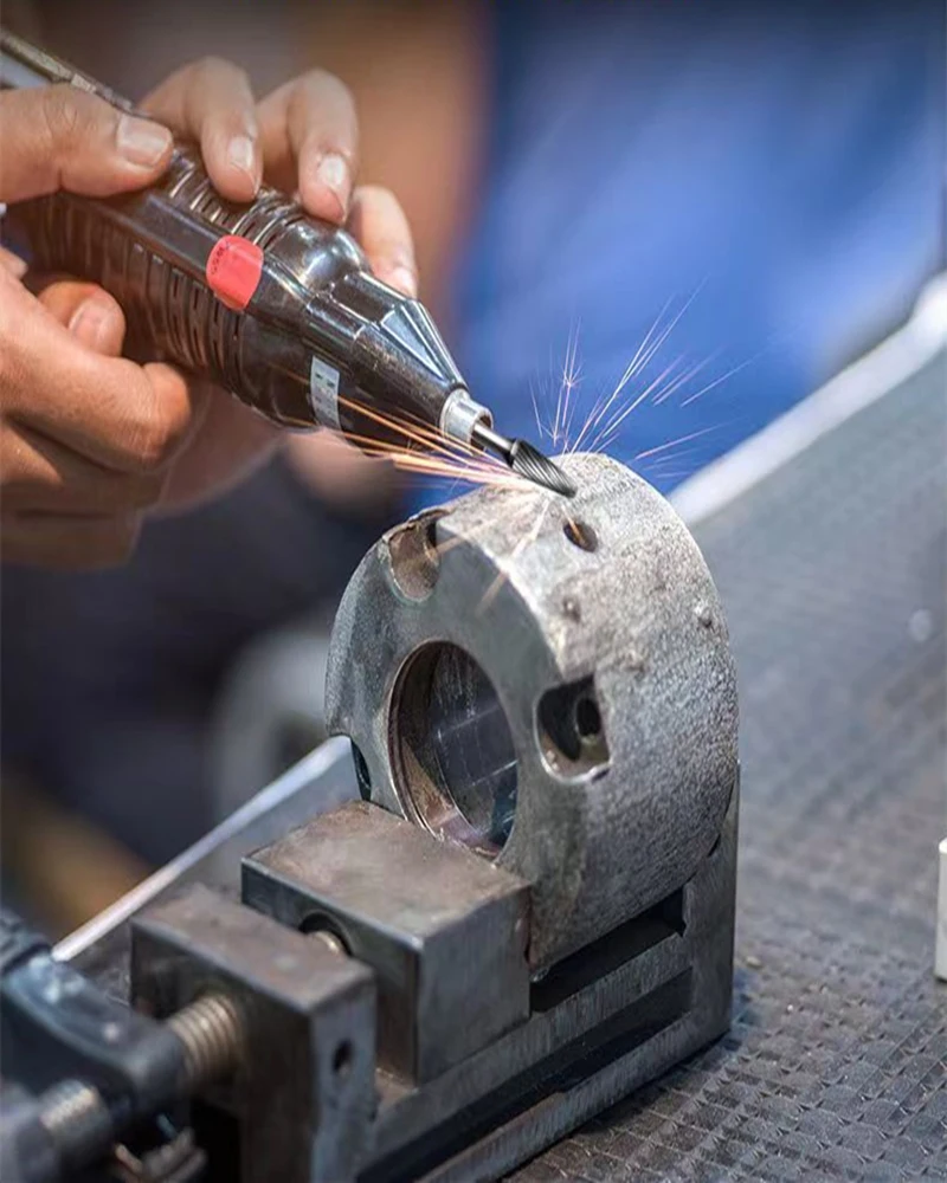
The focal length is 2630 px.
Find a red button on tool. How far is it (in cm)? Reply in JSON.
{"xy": [234, 271], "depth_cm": 63.6}
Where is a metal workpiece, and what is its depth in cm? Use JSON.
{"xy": [547, 693], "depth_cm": 54.3}
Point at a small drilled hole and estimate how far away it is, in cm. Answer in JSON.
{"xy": [416, 556], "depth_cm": 56.9}
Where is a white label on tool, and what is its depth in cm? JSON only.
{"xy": [324, 393], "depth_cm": 62.7}
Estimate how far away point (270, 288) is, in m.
0.629
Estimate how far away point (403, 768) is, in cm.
58.3
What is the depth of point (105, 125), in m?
0.662
